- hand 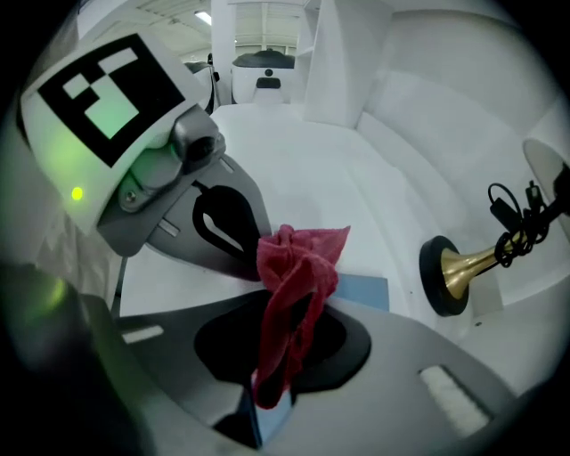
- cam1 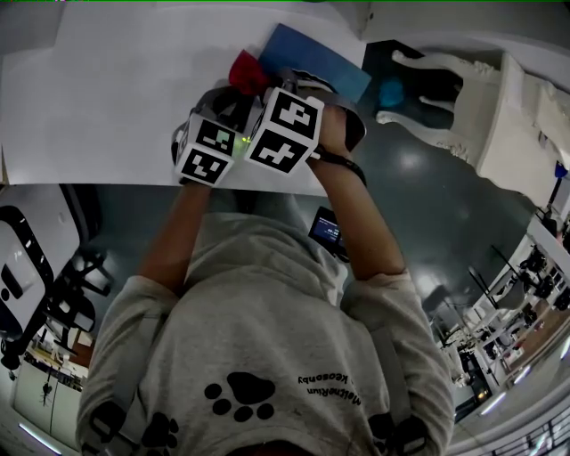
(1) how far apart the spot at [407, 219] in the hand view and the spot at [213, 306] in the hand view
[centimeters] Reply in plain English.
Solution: About 29.0 centimetres, straight-line.
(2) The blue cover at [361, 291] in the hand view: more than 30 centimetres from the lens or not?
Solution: No
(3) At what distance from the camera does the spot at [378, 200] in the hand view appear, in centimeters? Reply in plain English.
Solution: Roughly 21.1 centimetres.
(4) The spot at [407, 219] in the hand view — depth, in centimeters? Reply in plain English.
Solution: I'd estimate 19.2 centimetres.
